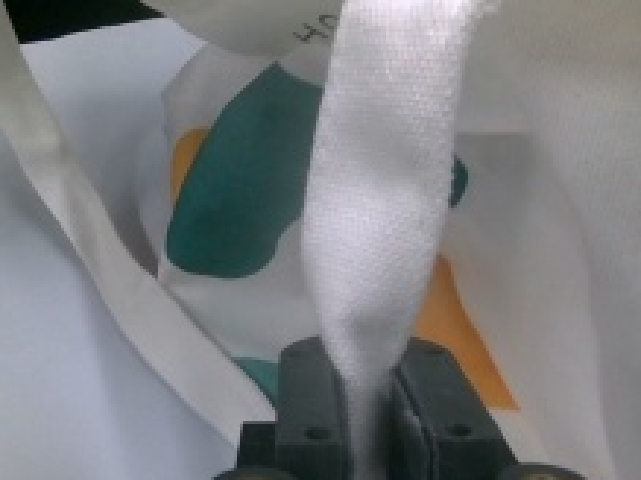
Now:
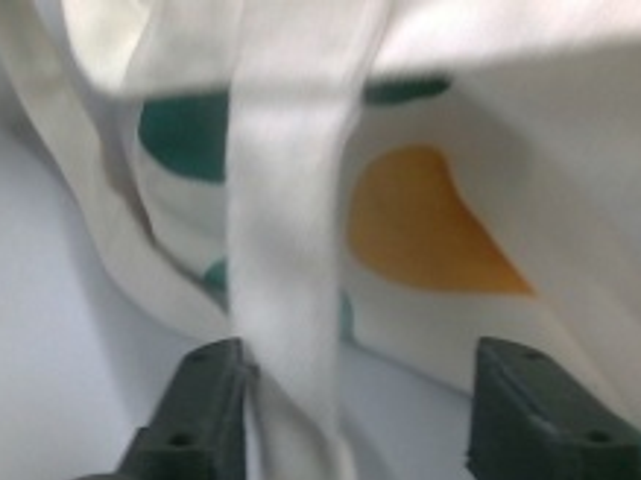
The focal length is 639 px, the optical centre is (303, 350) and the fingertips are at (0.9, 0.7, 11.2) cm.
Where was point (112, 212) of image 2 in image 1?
[132, 275]
